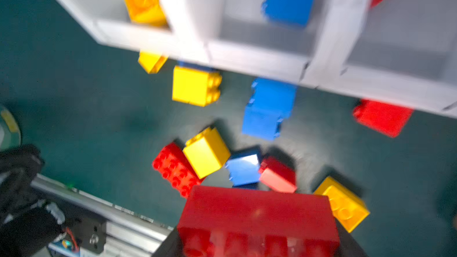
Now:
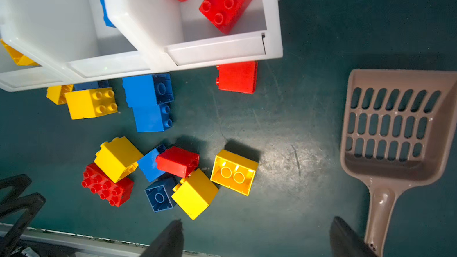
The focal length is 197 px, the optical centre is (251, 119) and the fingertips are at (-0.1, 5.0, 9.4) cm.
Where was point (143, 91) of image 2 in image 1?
[278, 97]
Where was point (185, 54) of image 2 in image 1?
[358, 80]
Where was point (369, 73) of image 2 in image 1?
out of view
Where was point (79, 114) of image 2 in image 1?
[184, 96]
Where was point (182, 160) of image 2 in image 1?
[289, 178]
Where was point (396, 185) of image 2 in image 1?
out of view
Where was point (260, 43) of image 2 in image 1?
[452, 99]
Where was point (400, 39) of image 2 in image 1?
out of view
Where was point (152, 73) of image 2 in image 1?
[297, 83]
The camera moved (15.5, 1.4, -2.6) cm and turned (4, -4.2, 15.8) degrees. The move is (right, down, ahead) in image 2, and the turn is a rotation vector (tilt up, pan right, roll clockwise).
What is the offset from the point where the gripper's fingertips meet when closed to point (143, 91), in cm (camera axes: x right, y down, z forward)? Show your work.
In image 1: (278, 97)
Lens distortion: small
Corrected for the turn = (278, 97) rotated by (-4, 4.2, -15.8) degrees = (287, 102)
Disparity in x = 287 - 143 = 144 px
Pixels from centre = 287 - 251 = 36 px
Depth = (focal length * move right - pixels from centre * move ahead) / disparity = (197 * 15.5 - 36 * (-2.6)) / 144 = (3053.5 - (-93.6)) / 144 = 3147.1 / 144 = 21.9 cm
Right of the camera ~ -12.2 cm
Down from the camera ~ -2.8 cm
Offset = (right, down, depth) - fingertips = (-12.2, -2.8, 21.9) - (-0.1, 5.0, 9.4) = (-12.1, -7.8, 12.5) cm
Between the fingers? no
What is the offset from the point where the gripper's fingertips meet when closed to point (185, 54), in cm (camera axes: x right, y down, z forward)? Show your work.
In image 1: (358, 80)
Lens distortion: small
Corrected for the turn = (358, 80) rotated by (-4, 4.2, -15.8) degrees = (362, 62)
Disparity in x = 362 - 185 = 177 px
Pixels from centre = 362 - 251 = 111 px
Depth = (focal length * move right - pixels from centre * move ahead) / disparity = (197 * 15.5 - 111 * (-2.6)) / 177 = (3053.5 - (-288.6)) / 177 = 3342.1 / 177 = 18.9 cm
Right of the camera ~ -6.3 cm
Down from the camera ~ -5.8 cm
Offset = (right, down, depth) - fingertips = (-6.3, -5.8, 18.9) - (-0.1, 5.0, 9.4) = (-6.2, -10.8, 9.5) cm
Between the fingers? no
